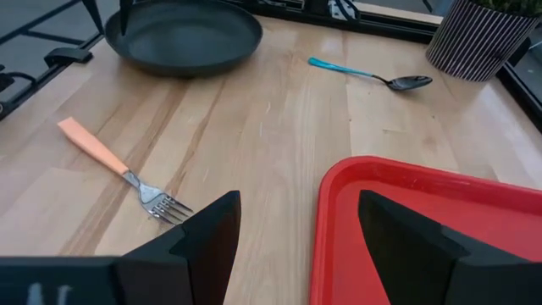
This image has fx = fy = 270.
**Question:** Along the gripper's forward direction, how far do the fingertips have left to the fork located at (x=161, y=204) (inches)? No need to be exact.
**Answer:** 5 inches.

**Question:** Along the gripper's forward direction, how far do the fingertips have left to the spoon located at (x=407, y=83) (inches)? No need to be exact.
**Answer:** 13 inches.

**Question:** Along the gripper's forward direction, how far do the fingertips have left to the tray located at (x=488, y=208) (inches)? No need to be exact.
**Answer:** 6 inches.

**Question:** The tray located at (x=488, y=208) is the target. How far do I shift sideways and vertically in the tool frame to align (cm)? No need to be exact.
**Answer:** Right: 23 centimeters; down: 10 centimeters.

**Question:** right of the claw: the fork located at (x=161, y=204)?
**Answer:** No.

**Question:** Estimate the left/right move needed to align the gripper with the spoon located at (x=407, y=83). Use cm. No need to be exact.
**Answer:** Right: 20 centimeters.

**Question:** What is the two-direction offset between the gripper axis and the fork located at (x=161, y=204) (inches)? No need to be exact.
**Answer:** Left: 5 inches; down: 3 inches.

